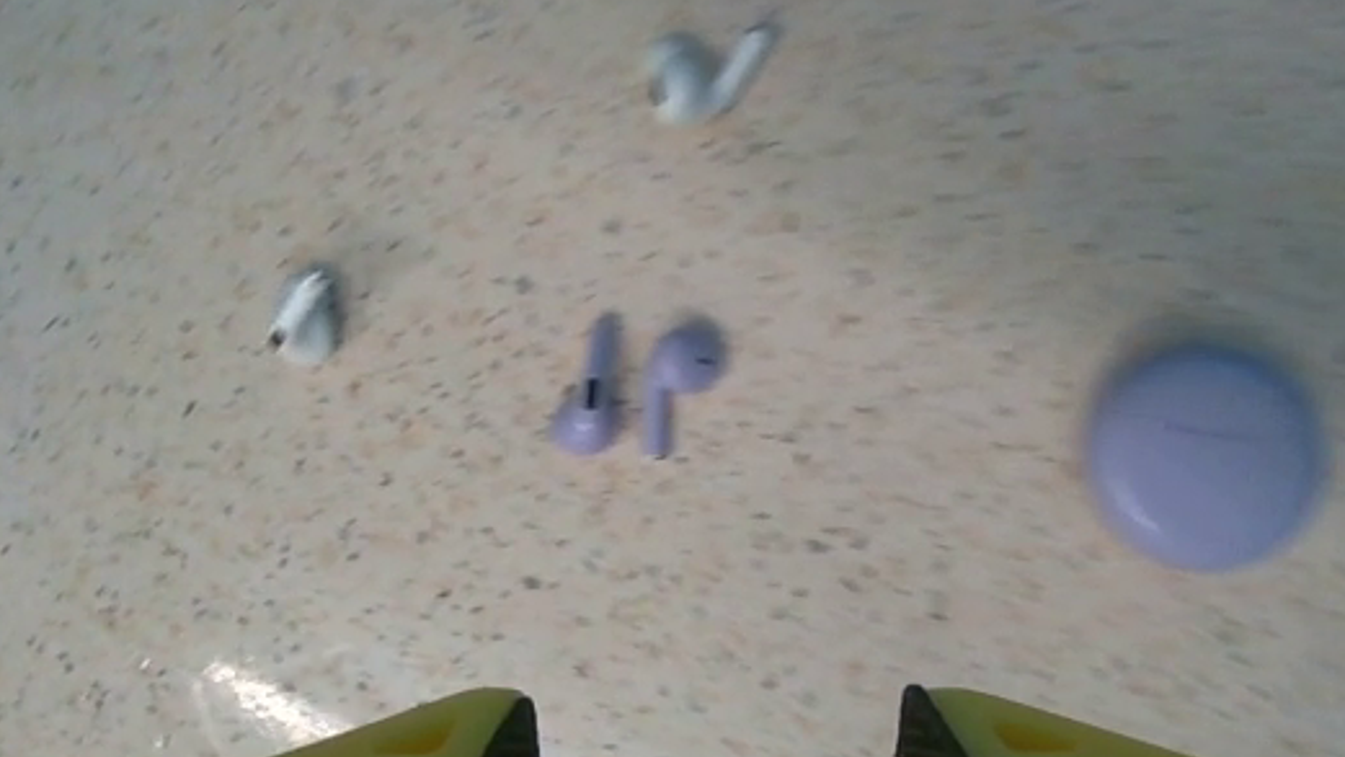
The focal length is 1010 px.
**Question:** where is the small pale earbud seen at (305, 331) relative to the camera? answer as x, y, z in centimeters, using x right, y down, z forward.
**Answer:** (-9.8, -0.7, 24.9)

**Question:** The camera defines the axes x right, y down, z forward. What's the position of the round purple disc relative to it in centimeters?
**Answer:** (10.6, 1.7, 21.2)

